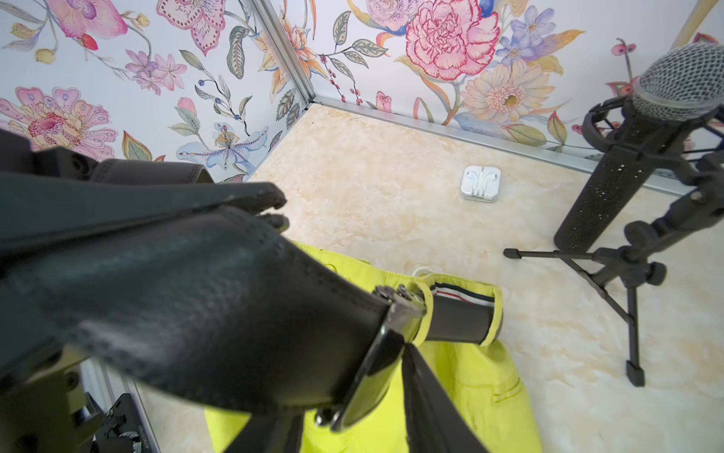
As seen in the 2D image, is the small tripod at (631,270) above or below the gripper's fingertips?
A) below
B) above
B
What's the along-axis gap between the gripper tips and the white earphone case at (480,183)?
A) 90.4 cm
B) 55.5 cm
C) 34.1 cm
C
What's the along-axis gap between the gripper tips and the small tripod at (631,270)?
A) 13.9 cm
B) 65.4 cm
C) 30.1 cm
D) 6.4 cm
A
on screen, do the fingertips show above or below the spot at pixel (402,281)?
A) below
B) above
A
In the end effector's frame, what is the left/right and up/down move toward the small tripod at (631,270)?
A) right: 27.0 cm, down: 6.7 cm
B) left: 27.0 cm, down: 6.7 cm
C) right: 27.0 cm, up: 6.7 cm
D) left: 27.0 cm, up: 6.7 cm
A
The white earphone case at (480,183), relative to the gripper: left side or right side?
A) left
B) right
B
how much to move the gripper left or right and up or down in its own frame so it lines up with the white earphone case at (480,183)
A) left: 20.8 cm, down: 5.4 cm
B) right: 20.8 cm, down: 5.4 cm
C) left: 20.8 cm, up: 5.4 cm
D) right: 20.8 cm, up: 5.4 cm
B
